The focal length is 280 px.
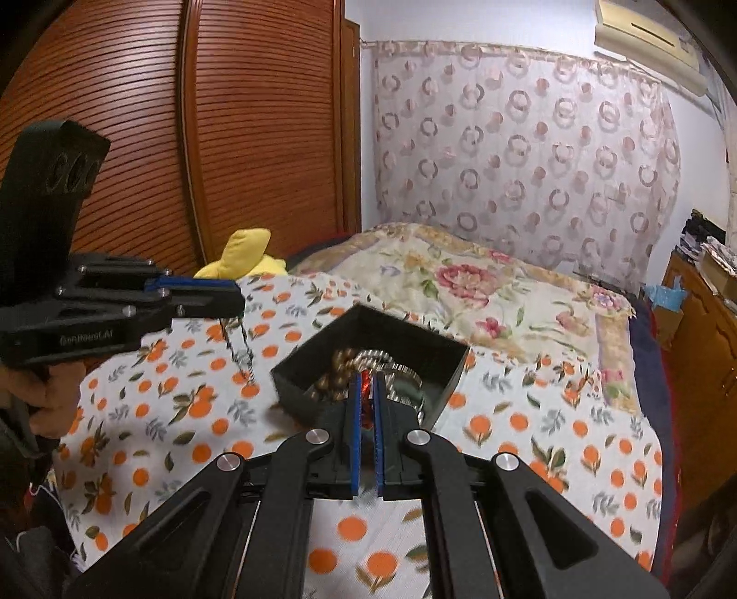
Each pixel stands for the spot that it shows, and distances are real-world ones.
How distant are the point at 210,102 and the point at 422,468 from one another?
0.987 meters

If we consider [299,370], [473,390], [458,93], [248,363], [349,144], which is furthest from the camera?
[458,93]

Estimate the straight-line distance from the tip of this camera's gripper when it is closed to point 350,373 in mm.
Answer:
126

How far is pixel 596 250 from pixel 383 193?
66.87 inches

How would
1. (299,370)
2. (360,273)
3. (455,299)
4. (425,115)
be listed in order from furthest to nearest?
(425,115), (360,273), (455,299), (299,370)

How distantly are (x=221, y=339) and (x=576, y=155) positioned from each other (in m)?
2.046

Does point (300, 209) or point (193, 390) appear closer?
point (193, 390)

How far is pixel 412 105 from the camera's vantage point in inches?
65.42

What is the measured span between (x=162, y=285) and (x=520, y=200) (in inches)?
79.65

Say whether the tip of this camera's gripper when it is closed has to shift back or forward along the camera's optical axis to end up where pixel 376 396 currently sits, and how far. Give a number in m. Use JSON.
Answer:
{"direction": "back", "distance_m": 0.023}

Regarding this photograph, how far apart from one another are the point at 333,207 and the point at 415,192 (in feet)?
3.292

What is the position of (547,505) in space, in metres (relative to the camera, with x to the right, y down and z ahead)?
(0.045, 0.048, 0.047)

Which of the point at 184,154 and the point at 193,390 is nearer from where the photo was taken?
the point at 193,390

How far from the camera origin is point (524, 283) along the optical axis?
40.55 inches

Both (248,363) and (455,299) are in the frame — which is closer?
(248,363)

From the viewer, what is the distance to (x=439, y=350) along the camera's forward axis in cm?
26.5

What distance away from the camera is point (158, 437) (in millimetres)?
211

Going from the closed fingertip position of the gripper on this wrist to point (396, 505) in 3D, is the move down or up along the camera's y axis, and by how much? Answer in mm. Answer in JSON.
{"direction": "down", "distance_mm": 112}

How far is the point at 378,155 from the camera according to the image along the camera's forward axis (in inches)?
79.75

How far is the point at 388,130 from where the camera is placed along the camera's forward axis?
1.867 m

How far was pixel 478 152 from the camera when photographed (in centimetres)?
161.2

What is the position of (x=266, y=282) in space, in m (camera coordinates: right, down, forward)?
(-0.172, -0.049, 0.464)

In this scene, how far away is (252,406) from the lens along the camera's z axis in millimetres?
258

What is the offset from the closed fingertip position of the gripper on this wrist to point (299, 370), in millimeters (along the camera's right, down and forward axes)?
(-63, 17, 122)

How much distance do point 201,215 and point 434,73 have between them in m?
1.839

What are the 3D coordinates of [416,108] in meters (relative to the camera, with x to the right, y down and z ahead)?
(0.358, -1.474, 1.666)

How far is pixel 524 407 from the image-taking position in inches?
9.78
